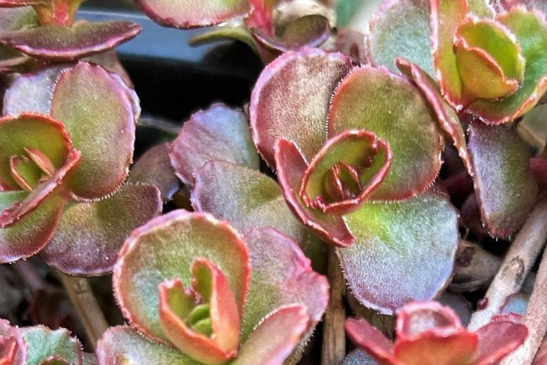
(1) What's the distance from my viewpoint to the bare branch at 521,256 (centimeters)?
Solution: Its depth is about 17.6cm.
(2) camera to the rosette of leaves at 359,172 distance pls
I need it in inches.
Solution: It's about 6.4in away.
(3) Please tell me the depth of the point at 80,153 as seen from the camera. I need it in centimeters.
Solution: It's 16.1cm away.
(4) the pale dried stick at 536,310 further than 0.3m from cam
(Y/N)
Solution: N
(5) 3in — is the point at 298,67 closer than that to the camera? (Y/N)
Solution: N
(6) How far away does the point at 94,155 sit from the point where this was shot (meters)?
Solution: Around 0.163m.
